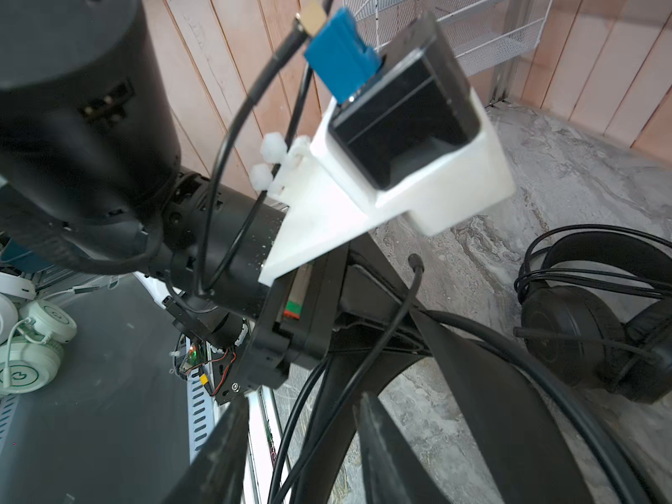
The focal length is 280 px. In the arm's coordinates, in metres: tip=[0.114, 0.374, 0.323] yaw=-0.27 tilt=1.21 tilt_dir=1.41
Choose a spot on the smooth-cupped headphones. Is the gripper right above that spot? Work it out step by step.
Smooth-cupped headphones: at (634, 358)
Going straight down, the gripper lands at: (340, 448)
Offset right in the picture ≈ 0.250 m
Offset up in the picture ≈ 0.071 m
Picture right, in the arm's axes = (cos(yaw), sin(yaw)) = (cos(-0.27), sin(-0.27)) = (0.964, -0.267)
Picture up, in the arm's axes = (-sin(yaw), cos(yaw)) = (0.267, 0.964)
Move = offset right * picture right + offset up * picture up = 0.250 * (0.964, -0.267) + 0.071 * (0.267, 0.964) = (0.260, 0.002) m
New position = tip + move = (0.114, 0.374) + (0.260, 0.002) = (0.374, 0.376) m
Distance to move = sqrt(0.260^2 + 0.002^2) = 0.260 m
Lined up (within 0.02 m)? 0.260 >= 0.02, so no
